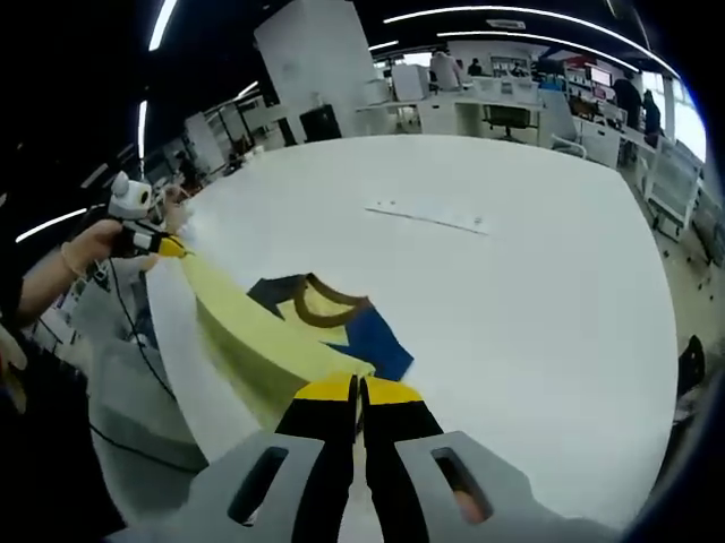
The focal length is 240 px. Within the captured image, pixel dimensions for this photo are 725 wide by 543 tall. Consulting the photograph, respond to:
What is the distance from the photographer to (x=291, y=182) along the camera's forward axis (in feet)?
2.753

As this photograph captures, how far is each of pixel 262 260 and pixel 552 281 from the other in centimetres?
56.4

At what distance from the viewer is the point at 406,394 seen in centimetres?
8.3

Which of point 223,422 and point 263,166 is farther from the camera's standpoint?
point 263,166

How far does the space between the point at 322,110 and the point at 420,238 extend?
2.657 meters

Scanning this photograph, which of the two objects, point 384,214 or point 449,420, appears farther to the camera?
point 384,214

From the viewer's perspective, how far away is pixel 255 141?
465.9cm

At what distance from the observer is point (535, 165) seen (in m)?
0.521

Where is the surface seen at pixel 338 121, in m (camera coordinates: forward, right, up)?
(2.583, -0.261, 1.877)

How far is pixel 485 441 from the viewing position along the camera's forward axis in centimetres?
17.5

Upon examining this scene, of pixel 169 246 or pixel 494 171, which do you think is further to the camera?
pixel 494 171

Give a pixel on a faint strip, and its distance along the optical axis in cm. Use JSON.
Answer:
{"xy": [428, 214], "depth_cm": 46.8}

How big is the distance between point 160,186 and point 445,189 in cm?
606.9

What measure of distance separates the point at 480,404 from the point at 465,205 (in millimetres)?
393

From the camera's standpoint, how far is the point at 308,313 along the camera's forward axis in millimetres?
360

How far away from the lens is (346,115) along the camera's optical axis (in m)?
2.519

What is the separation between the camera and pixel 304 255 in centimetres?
48.0

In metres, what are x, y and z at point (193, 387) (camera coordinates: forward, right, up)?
(0.309, -0.291, -0.205)
